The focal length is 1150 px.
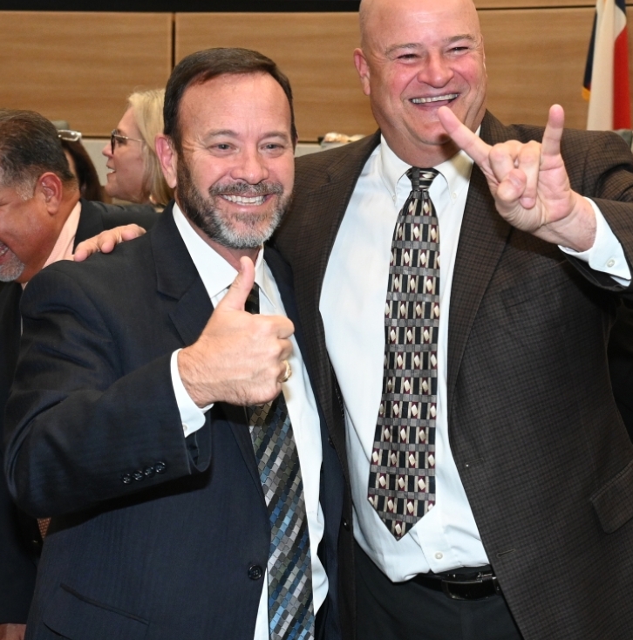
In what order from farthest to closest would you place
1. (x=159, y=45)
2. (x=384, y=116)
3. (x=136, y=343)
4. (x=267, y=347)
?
(x=159, y=45), (x=384, y=116), (x=136, y=343), (x=267, y=347)

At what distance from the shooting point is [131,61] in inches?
253

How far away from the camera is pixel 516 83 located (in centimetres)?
589

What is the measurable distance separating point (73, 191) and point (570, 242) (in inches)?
47.2

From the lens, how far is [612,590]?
180cm

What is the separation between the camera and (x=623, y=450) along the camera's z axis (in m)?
1.85

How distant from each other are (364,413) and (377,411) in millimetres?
23

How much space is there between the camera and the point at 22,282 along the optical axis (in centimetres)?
236

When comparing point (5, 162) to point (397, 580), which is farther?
point (5, 162)

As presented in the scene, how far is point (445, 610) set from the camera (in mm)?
1828

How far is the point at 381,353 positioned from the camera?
1.86 meters

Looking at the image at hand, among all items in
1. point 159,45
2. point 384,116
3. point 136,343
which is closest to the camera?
point 136,343

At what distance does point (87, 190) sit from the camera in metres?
3.46

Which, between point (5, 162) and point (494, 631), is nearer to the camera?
point (494, 631)

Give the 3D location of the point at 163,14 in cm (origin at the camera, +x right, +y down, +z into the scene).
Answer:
(-84, -168, 636)

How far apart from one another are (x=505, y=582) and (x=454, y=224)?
576 millimetres

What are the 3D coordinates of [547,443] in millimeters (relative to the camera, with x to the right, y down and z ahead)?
(351, 188, 1743)

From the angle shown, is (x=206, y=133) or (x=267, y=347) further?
(x=206, y=133)

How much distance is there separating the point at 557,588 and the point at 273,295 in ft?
2.15

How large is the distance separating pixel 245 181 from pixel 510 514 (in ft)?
2.11

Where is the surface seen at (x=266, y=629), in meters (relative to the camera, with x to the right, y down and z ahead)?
(-0.07, 0.45, 1.67)

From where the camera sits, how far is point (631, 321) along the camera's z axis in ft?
9.00

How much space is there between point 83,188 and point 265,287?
1687 mm
